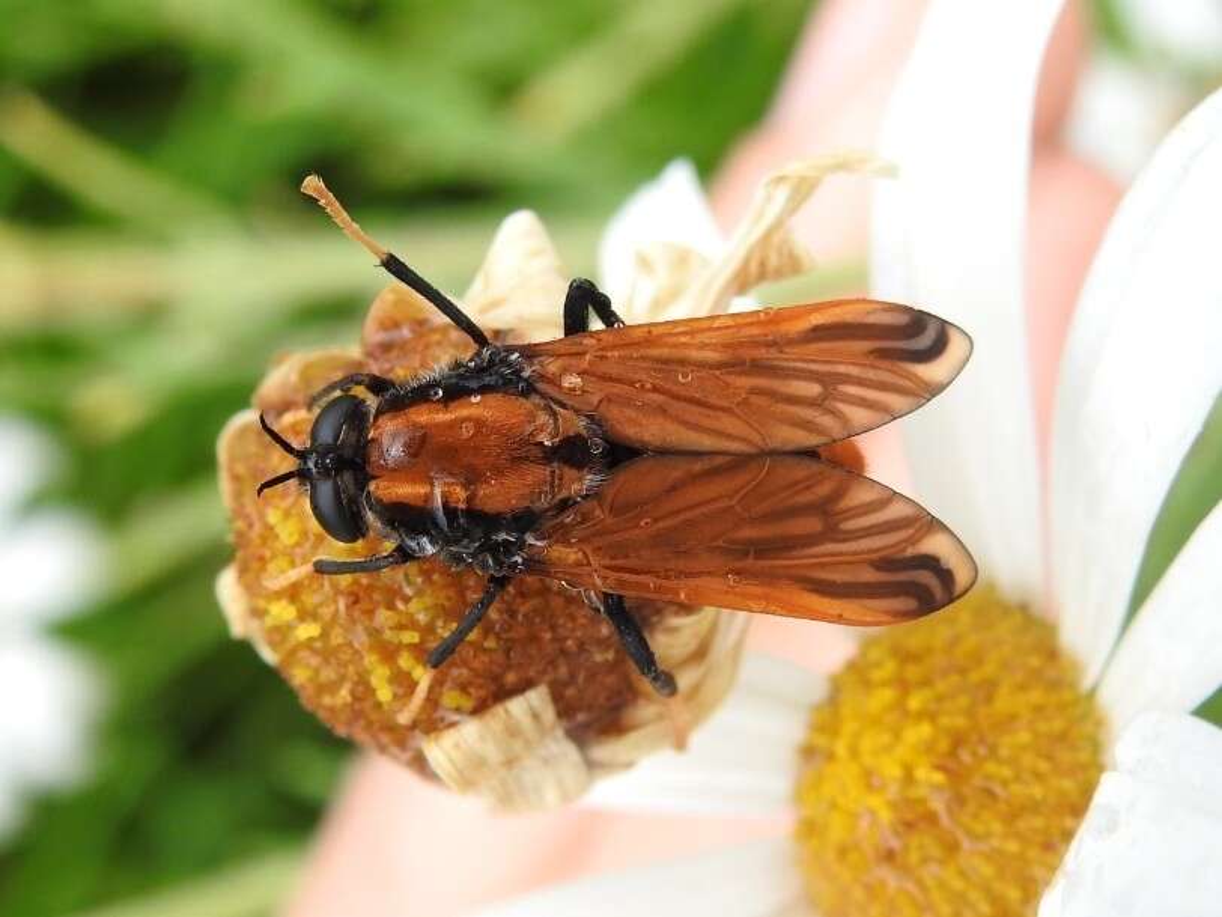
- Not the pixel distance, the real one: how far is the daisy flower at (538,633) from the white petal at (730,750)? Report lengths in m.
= 0.013
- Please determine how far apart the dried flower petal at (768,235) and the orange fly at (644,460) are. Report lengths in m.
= 0.009
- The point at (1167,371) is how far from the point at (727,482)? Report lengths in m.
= 0.014
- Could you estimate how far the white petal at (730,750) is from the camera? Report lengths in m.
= 0.091
